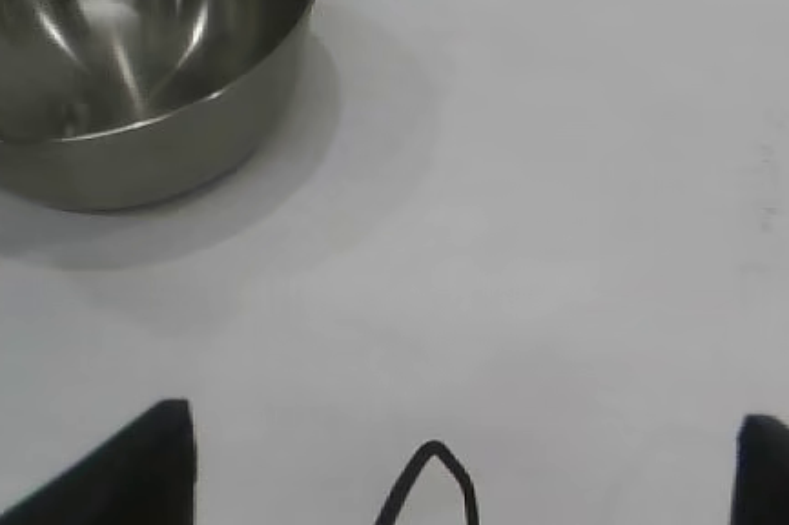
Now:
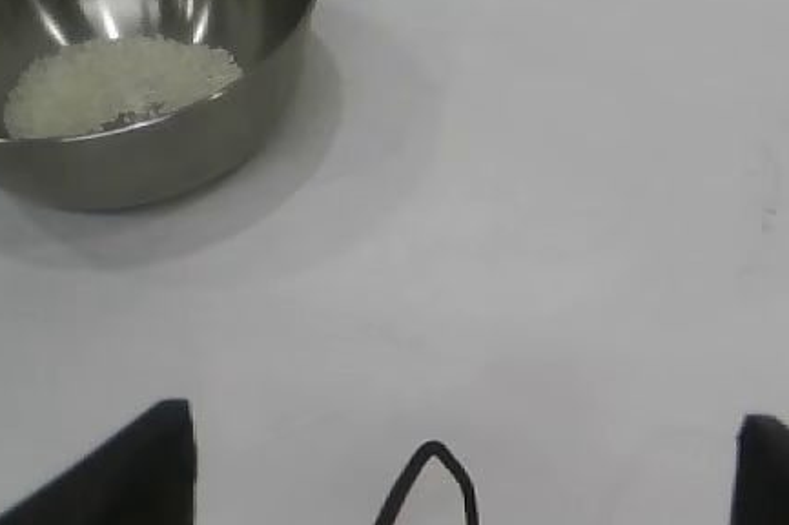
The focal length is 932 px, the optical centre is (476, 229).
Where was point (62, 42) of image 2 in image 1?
[62, 44]
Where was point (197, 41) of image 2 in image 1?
[195, 41]
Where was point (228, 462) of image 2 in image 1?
[227, 462]
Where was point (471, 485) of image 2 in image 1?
[471, 485]
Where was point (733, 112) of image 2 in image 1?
[733, 110]
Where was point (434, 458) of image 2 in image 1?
[435, 457]
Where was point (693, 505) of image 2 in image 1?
[693, 504]
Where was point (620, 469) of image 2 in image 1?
[620, 468]
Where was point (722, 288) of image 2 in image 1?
[722, 287]
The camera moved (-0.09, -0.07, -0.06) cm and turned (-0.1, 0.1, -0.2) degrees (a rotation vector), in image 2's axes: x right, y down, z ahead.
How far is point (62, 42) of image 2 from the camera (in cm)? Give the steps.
In image 1: (62, 44)
Lens distortion: small
With the camera's turn undone = (62, 44) rotated by (0.1, -0.1, 0.2) degrees = (61, 41)
Disparity in x = 61 - 62 = -1 px, too small to triangulate
Depth by eye ≈ 39.5 cm
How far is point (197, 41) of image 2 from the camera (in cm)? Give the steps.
In image 1: (195, 41)
Lens distortion: small
With the camera's turn undone = (195, 41) rotated by (0.1, -0.1, 0.2) degrees = (194, 38)
Disparity in x = 194 - 197 = -3 px, too small to triangulate
Depth by eye ≈ 40.6 cm
